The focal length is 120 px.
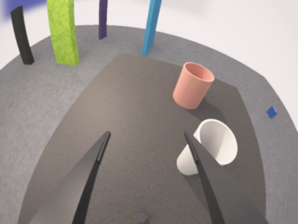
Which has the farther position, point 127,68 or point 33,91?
point 33,91

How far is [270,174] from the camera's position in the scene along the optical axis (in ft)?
3.038

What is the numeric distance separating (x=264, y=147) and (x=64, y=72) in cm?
321.2

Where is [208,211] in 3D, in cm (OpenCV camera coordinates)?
(12.1, 20.4, 17.2)

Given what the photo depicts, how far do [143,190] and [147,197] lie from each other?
0.016m

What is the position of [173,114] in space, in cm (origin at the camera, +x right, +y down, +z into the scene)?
(6.4, 0.7, 32.4)

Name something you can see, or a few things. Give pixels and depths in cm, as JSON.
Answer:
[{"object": "cup", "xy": [213, 142], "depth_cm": 20.2}, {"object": "mug", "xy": [192, 85], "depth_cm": 28.8}]

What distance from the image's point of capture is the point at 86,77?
1.505 metres

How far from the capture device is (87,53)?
1.986 metres

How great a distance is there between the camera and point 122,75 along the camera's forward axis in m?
0.403

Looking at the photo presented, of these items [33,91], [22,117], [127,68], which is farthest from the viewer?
[33,91]

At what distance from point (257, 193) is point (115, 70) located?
0.605 m

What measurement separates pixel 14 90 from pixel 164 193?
2.507 m

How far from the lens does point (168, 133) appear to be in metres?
0.285

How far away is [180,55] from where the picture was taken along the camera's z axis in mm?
2472

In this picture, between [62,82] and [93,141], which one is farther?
[62,82]

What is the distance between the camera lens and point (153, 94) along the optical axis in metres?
0.363

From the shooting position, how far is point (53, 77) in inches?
56.49
